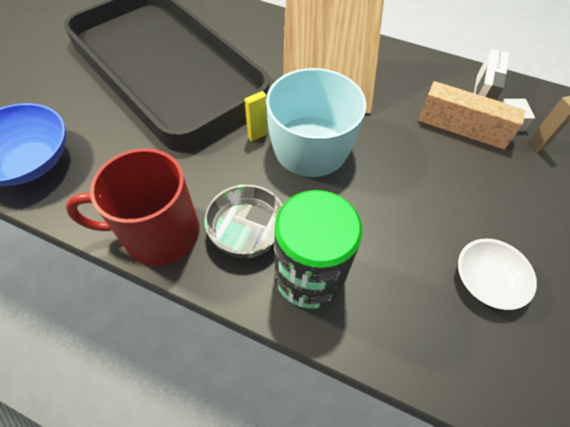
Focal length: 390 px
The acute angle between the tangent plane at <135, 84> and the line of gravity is 90°.
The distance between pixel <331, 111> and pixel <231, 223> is 203mm.
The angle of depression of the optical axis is 58°.
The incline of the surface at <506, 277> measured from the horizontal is 3°.
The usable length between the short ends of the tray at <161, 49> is 307mm.
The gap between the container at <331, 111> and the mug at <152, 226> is 116mm.
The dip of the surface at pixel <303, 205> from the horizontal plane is 0°.
